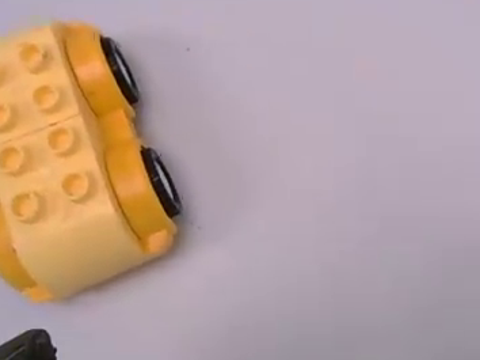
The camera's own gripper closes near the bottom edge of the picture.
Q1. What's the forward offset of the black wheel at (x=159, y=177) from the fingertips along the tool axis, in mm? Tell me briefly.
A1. 85 millimeters in the pointing direction.

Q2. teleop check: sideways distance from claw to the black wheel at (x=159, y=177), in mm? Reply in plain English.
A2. 52 millimeters left to line up with the black wheel at (x=159, y=177).

